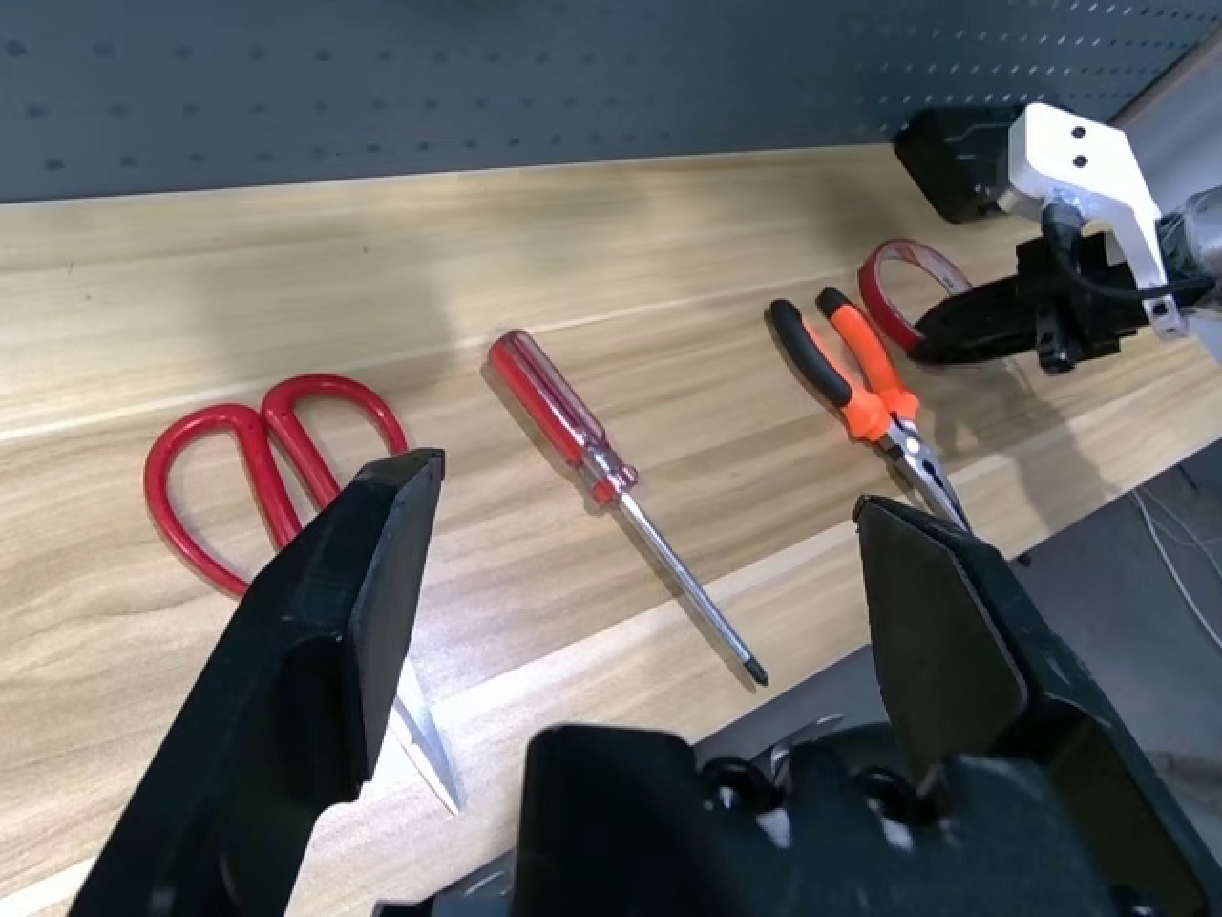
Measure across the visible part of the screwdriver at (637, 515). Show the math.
Real size ≈ 18.1 cm
Edge pixels: (500, 337), (767, 683)
Apparent size = √((767 − 500)² + (683 − 337)²) = 437 px
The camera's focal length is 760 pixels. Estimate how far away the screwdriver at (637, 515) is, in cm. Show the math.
Depth = focal length × real size ÷ apparent size = 760 × 18.1 ÷ 437 = 31.5 cm
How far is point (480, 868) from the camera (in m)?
0.239
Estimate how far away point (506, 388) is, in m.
0.327
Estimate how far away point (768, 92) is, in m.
0.437
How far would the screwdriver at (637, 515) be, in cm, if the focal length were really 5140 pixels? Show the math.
Depth = focal length × real size ÷ apparent size = 5140 × 18.1 ÷ 437 = 212.9 cm
